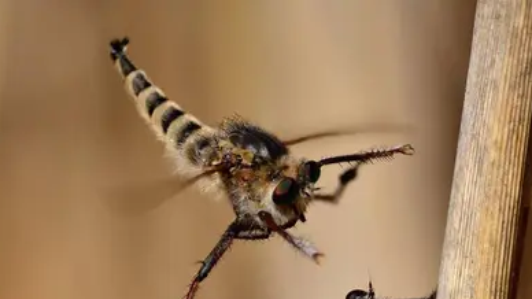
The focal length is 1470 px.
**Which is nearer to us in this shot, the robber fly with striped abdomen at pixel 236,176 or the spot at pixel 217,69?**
the robber fly with striped abdomen at pixel 236,176

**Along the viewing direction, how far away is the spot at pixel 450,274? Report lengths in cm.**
approximately 9.8 cm

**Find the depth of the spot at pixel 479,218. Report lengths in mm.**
approximately 96 mm

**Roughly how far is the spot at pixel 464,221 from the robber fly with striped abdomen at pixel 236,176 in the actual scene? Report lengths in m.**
approximately 0.033 m

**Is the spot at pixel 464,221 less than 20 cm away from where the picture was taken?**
yes

